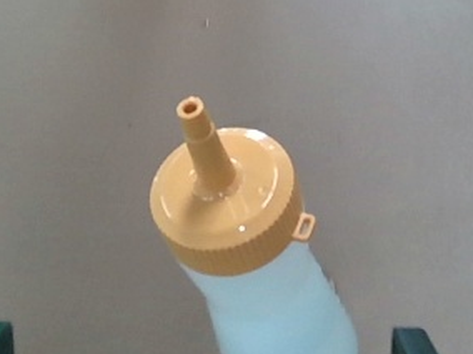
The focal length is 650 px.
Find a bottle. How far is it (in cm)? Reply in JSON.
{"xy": [225, 198], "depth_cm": 22.1}
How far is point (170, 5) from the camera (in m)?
0.570
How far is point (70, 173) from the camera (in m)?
0.461
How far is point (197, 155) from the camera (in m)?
0.213
